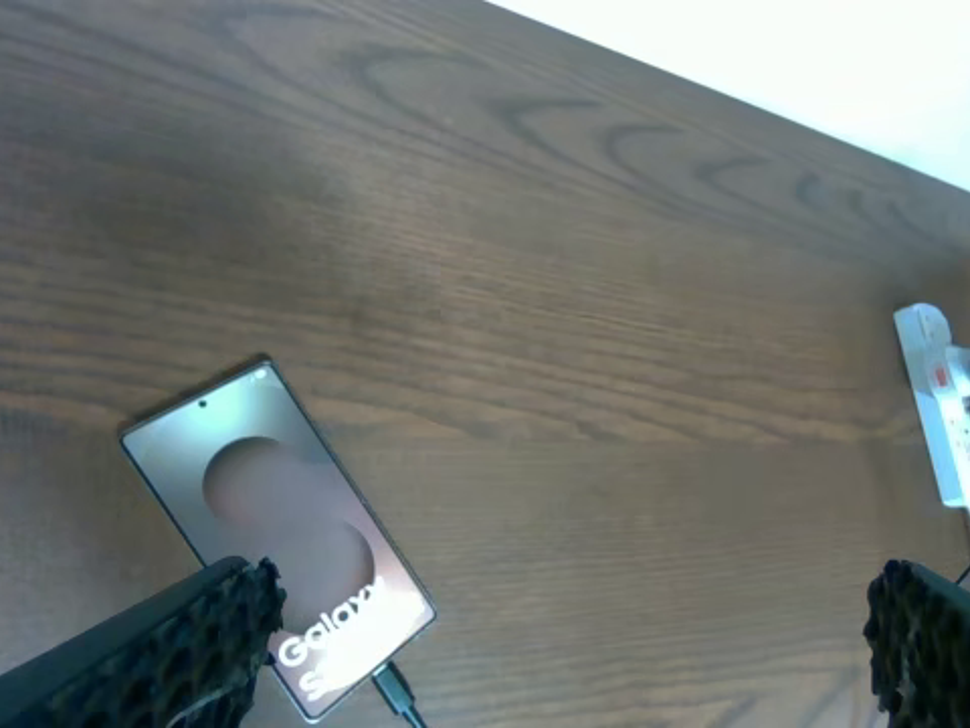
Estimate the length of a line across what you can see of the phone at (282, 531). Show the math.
Actual size ~ 16.4 cm
Endpoints: (190, 393), (375, 670)
Size in pixels = sqrt((375 - 190)**2 + (670 - 393)**2) = 333 px
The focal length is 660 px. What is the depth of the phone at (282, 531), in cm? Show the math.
Depth = focal length * actual size / size in pixels = 660 * 16.4 / 333 = 32.5 cm
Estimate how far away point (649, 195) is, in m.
0.551
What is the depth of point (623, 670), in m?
0.407
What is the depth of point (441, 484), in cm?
38.1
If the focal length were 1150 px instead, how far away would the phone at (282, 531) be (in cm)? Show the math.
Depth = focal length * actual size / size in pixels = 1150 * 16.4 / 333 = 56.6 cm
